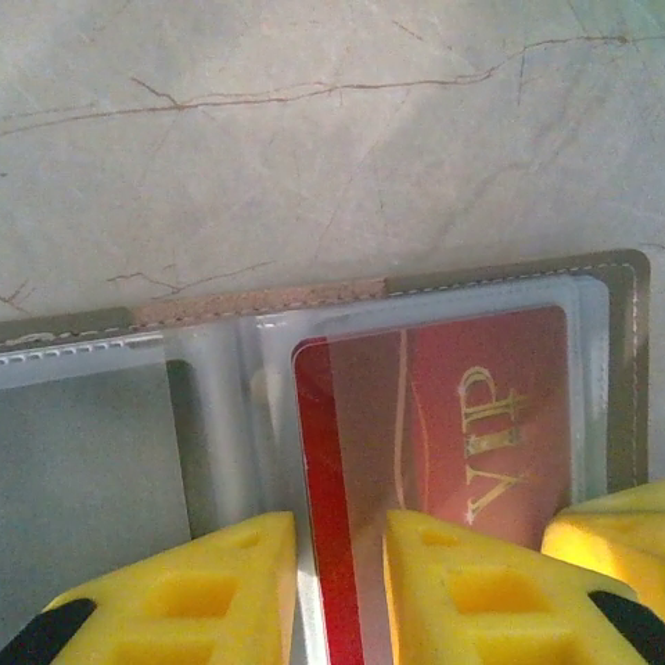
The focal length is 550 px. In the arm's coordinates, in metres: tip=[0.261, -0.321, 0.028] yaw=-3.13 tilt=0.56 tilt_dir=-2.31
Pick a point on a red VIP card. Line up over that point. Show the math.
Red VIP card: pixel (439, 419)
Going straight down, the gripper lands at: (338, 540)
Offset right in the image: about 0.019 m
Offset up in the image: about 0.020 m
Image right, in the arm's axes = (cos(yaw), sin(yaw)) = (cos(-3.13), sin(-3.13)) = (-1.000, -0.012)
Image up, in the arm's axes = (-sin(yaw), cos(yaw)) = (0.012, -1.000)
Move = offset right * image right + offset up * image up = 0.019 * (-1.000, -0.012) + 0.020 * (0.012, -1.000) = (-0.019, -0.020) m
New position = tip + move = (0.261, -0.321) + (-0.019, -0.020) = (0.242, -0.341) m
Distance to move = sqrt((-0.019)^2 + (-0.020)^2) = 0.028 m
Lined up to begin with (within 0.02 m)? 0.028 >= 0.02, so no
